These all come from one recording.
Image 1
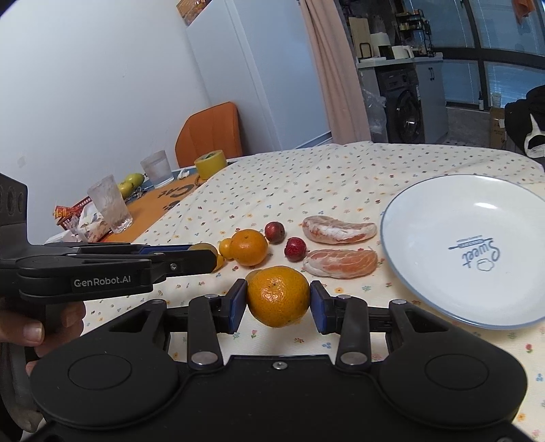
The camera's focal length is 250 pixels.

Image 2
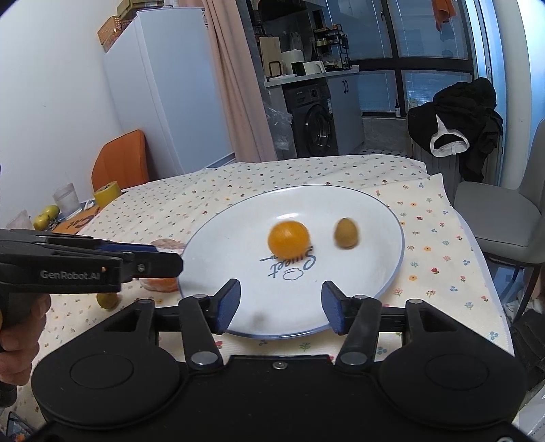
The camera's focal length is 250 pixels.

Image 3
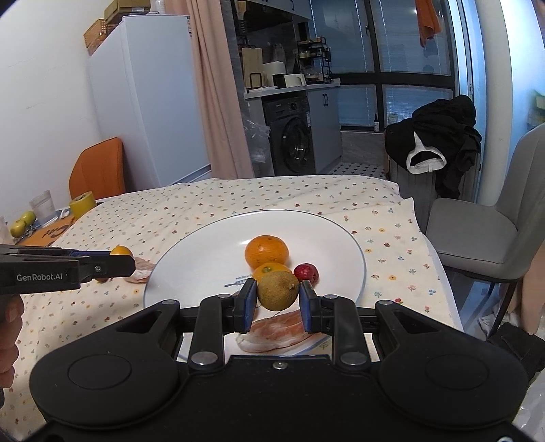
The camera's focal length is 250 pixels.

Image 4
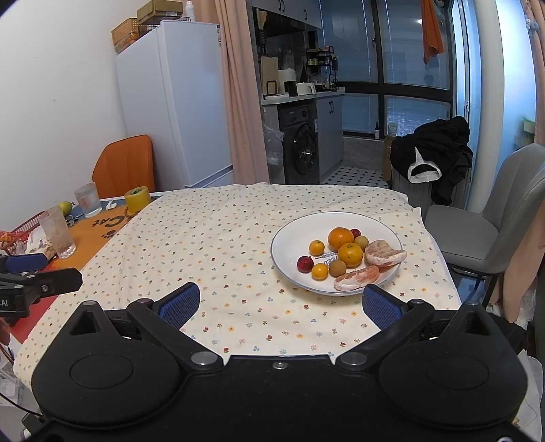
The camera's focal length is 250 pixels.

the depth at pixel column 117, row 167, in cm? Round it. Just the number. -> 118
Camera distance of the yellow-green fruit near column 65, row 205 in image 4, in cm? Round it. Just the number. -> 71
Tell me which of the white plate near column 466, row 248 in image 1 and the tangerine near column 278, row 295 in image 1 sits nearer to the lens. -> tangerine
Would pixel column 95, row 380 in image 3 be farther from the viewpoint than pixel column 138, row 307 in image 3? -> No.
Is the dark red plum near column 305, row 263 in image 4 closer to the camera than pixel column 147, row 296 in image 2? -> No.
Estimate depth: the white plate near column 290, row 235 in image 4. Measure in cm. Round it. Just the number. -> 44
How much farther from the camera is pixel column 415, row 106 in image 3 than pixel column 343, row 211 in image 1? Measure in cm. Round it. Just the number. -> 177
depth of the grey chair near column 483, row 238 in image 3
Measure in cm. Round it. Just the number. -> 68
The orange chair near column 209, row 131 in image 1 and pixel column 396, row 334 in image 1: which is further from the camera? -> orange chair near column 209, row 131 in image 1
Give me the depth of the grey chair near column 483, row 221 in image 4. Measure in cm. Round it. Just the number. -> 95
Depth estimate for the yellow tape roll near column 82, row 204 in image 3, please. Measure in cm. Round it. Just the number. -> 52
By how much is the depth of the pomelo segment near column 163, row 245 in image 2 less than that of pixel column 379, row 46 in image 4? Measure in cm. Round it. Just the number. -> 177
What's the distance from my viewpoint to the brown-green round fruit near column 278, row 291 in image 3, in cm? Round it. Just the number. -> 13
